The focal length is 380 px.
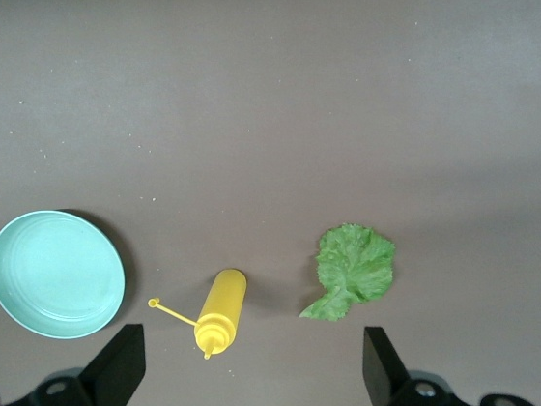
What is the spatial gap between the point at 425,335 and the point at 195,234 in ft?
1.25

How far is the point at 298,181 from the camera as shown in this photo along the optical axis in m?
0.53

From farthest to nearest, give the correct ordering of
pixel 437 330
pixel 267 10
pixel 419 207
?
1. pixel 437 330
2. pixel 419 207
3. pixel 267 10

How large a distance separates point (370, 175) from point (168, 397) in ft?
1.57

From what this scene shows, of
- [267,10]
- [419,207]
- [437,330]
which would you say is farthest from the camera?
[437,330]

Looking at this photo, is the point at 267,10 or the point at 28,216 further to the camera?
the point at 28,216

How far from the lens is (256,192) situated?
0.53m

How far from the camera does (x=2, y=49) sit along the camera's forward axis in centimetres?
51.2

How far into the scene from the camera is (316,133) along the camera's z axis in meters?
0.51

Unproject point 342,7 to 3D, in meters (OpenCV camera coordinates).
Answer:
(0.093, -0.253, 0.475)

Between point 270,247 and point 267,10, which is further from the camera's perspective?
point 270,247

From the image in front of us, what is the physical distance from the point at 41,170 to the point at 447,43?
1.933 ft

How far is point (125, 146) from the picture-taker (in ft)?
1.74

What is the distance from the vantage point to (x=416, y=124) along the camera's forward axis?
1.639 ft

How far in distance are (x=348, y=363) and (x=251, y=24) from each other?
1.691 feet

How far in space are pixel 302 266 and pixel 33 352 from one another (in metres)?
0.46

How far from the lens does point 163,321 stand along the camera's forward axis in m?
0.58

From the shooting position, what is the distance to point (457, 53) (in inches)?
18.80

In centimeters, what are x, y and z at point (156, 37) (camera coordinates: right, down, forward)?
(-15.2, -22.0, 49.6)

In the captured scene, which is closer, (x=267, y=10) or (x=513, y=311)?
(x=267, y=10)

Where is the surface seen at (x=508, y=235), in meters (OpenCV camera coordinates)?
(0.343, 0.047, 0.524)

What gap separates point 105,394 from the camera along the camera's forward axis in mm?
119

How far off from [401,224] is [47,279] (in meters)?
0.53
